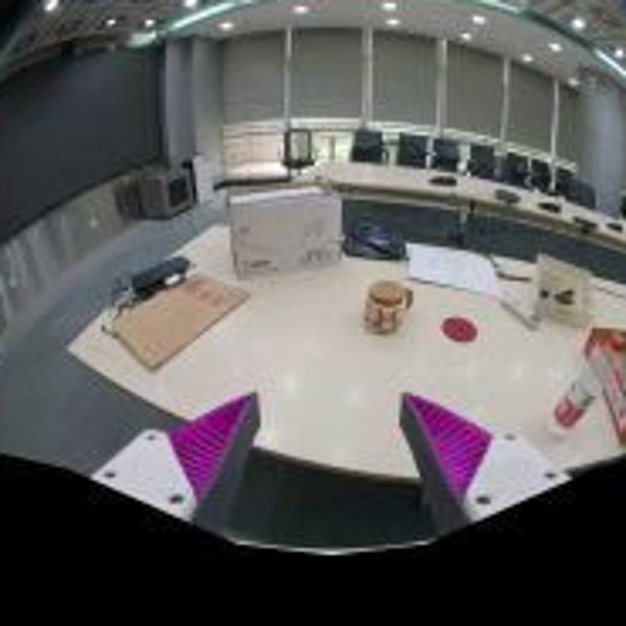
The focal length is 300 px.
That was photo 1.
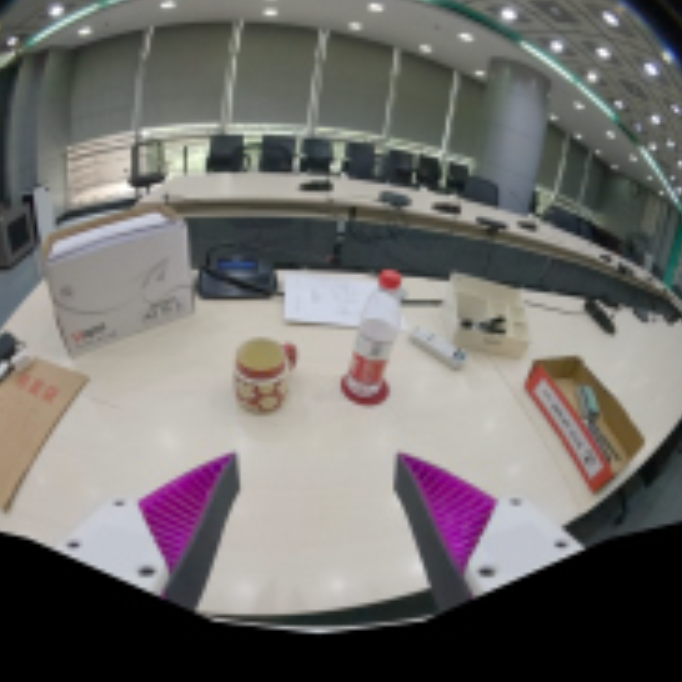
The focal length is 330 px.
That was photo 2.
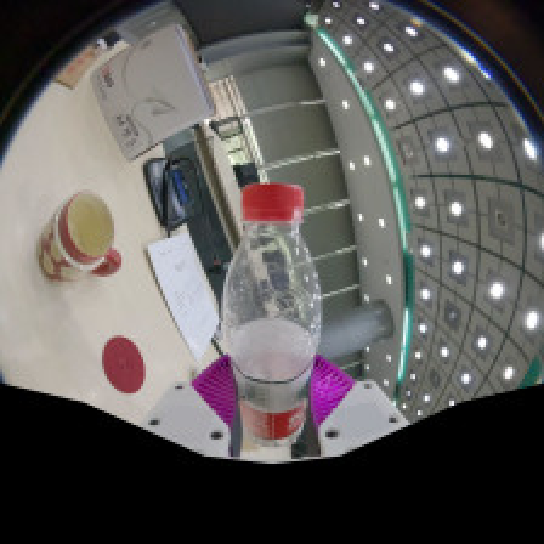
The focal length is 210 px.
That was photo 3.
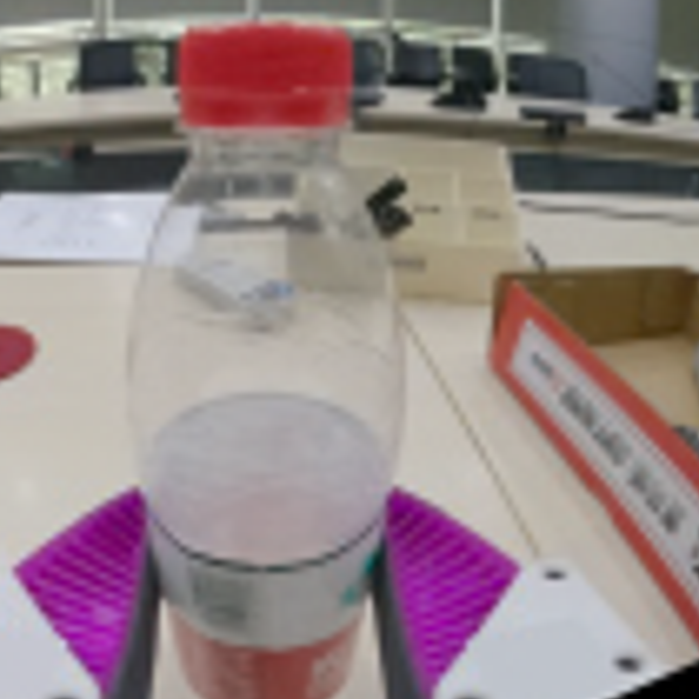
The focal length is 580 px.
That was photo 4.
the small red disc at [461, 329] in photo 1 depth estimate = 0.640 m
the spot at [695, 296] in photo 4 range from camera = 0.472 m
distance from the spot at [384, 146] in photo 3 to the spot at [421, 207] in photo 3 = 1.183 m
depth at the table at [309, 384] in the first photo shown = 0.544 m
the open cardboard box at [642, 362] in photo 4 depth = 0.451 m
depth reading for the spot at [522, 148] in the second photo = 3.391 m
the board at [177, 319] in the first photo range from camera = 0.690 m
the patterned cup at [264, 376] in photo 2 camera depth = 0.469 m
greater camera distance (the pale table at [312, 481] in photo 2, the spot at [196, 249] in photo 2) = the spot at [196, 249] in photo 2
